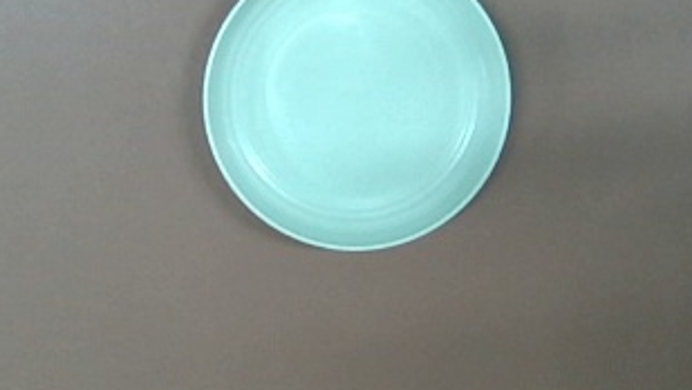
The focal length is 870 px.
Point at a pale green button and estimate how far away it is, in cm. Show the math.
Location: (357, 72)
Endpoints: (204, 98), (509, 98)
Size in pixels = 509 − 204 = 305 px
Real size ≈ 18.6 cm
Distance from the camera = focal length × real size / size in pixels = 870 × 18.6 / 305 = 53.1 cm
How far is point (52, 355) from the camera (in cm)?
57.5
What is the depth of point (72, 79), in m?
0.550
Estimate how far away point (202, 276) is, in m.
0.566
